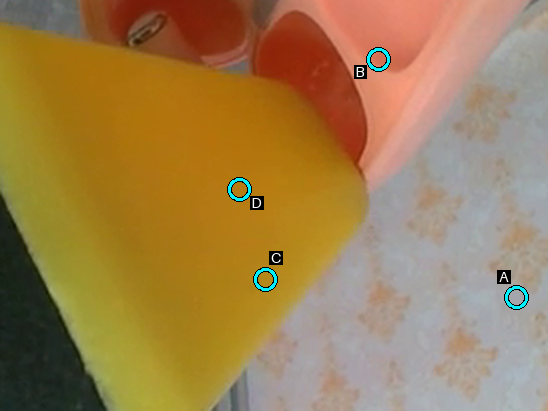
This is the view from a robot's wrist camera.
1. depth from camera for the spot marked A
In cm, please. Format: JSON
{"value_cm": 60.7}
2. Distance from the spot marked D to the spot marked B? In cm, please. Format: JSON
{"value_cm": 1.6}
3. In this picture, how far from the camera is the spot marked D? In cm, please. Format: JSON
{"value_cm": 6.4}
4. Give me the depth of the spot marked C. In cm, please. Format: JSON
{"value_cm": 6.2}
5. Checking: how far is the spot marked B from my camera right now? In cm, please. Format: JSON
{"value_cm": 6.8}
